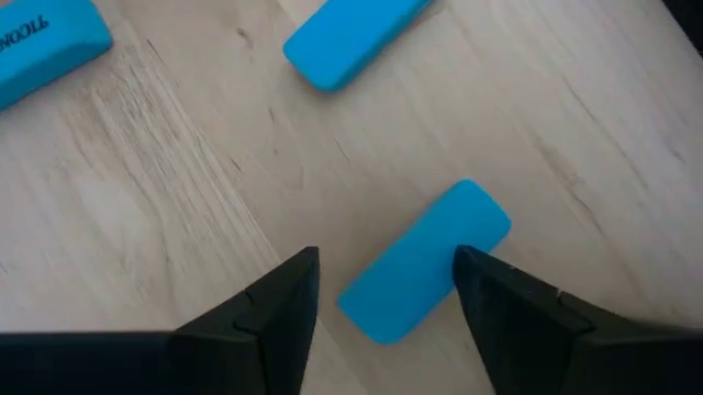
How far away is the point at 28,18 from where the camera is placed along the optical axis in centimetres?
10.5

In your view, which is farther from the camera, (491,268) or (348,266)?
(348,266)

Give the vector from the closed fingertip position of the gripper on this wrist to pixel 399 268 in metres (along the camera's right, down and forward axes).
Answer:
(0.003, 0.001, -0.006)

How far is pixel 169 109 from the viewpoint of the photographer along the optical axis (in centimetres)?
11.4

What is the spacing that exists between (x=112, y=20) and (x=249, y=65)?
47 millimetres

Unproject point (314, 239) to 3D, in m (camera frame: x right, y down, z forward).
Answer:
(-0.012, 0.013, 0.112)

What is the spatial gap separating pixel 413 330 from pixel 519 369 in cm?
4.1

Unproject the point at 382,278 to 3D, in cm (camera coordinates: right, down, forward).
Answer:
(0.8, 2.3, 10.4)

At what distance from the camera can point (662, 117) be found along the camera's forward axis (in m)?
0.11

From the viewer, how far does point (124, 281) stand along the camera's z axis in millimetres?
113

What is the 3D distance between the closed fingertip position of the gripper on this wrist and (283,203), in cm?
3.7

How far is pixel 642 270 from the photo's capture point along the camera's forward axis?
11.0cm

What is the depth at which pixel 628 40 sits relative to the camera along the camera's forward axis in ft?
0.37

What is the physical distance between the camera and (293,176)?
11.3cm

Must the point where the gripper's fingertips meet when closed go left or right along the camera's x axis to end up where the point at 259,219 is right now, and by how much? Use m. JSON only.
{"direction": "left", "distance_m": 0.040}

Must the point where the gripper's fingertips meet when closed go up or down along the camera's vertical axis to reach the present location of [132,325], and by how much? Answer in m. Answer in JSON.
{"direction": "down", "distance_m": 0.021}

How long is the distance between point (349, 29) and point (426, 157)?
1.75 inches

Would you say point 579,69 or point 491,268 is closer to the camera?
point 491,268

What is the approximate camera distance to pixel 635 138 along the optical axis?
0.365 feet

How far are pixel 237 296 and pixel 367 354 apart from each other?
56 mm

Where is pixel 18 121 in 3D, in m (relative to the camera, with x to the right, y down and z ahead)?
(-0.108, -0.025, 0.114)

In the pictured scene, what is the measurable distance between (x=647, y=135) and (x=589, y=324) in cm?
8.3

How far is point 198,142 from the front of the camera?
11.4 centimetres

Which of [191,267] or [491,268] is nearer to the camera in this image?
[491,268]
